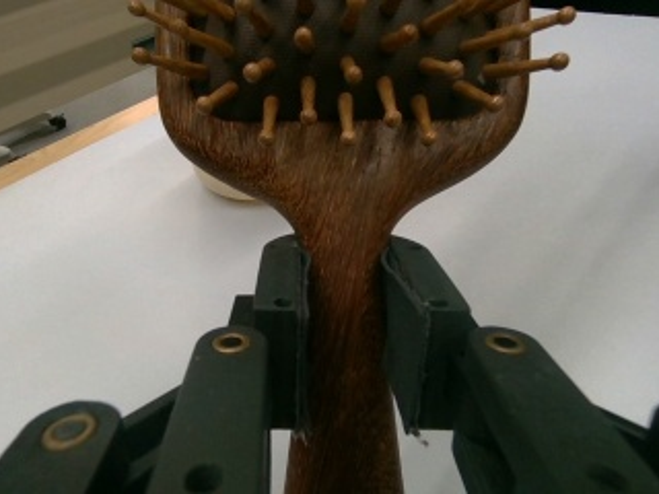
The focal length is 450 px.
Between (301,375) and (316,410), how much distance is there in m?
0.014

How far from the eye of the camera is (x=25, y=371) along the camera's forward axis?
21.1 centimetres

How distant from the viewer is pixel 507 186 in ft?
0.924

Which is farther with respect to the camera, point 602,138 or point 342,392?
point 602,138

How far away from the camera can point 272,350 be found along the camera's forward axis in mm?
70

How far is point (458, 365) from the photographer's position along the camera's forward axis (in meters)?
0.068

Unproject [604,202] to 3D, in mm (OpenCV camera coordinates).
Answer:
(154, -25, 261)

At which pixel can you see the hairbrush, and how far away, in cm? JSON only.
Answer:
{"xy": [344, 196], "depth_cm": 8.3}

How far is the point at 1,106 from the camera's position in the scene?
1.153 m

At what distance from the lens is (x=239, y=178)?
0.277 ft

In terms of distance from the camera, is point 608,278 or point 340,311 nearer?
point 340,311

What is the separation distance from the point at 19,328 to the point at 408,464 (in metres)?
0.214

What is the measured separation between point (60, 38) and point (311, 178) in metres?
1.452

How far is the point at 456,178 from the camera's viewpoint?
3.45 inches

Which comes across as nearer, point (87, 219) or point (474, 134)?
point (474, 134)

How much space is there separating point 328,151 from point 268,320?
0.033 meters

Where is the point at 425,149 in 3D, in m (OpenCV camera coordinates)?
(0.017, -0.018, 0.084)

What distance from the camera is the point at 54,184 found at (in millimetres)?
344
